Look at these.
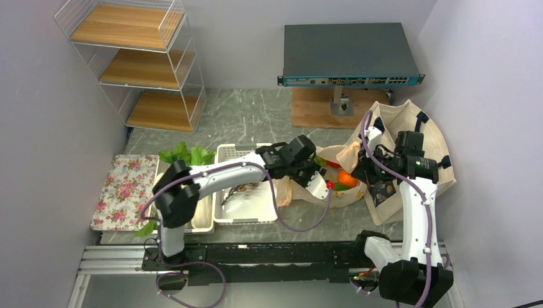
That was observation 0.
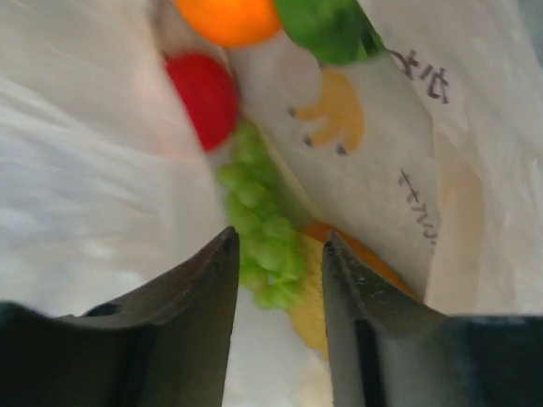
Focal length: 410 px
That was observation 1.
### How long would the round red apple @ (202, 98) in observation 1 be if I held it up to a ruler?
I make the round red apple @ (202, 98) in observation 1 about 6.3 centimetres.

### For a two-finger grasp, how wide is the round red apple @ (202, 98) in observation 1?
My estimate is 3.9 centimetres.

